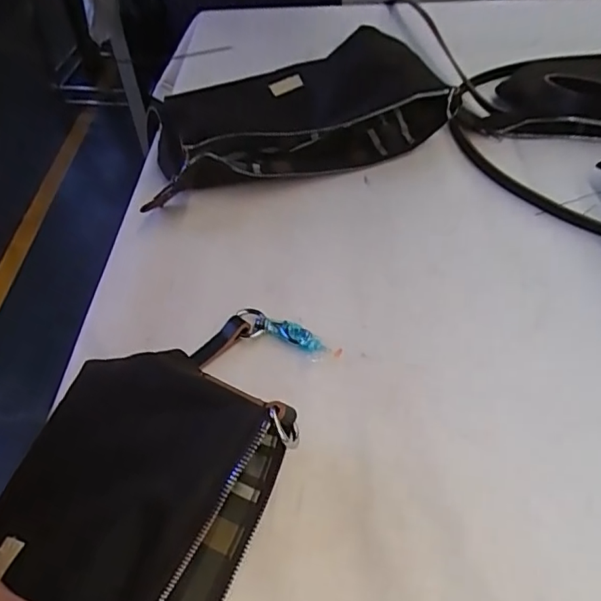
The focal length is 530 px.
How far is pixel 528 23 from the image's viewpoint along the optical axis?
0.631 meters

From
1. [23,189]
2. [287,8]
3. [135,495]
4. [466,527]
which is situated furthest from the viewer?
[23,189]

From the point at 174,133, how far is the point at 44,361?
113.2 cm

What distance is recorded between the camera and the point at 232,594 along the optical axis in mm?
238

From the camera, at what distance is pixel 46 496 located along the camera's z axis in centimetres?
24.6

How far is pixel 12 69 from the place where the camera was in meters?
1.139

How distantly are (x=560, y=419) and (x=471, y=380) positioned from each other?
0.050m

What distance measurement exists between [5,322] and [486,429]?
135.5 centimetres

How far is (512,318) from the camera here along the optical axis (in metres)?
0.328

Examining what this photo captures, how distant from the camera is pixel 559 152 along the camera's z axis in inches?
17.37

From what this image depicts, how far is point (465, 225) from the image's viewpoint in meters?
0.392

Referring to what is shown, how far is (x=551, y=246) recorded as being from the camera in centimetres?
36.5

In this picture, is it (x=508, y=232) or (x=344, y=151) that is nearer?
(x=508, y=232)

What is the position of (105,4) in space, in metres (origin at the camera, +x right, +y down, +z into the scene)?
(-0.383, -0.580, 1.029)

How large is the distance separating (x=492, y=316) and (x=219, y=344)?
0.172 m

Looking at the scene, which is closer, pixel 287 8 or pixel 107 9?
pixel 287 8

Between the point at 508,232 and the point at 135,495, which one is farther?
the point at 508,232

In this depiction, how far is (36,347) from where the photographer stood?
52.67 inches

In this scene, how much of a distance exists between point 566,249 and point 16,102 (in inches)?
46.87

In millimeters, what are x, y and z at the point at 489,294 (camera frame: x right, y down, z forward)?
(124, -4, 346)

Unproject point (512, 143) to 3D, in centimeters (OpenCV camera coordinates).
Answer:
(18.0, -13.3, 44.5)

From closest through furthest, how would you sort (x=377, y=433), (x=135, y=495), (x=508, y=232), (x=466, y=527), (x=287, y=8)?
(x=135, y=495), (x=466, y=527), (x=377, y=433), (x=508, y=232), (x=287, y=8)

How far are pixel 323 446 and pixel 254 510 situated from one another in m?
0.052
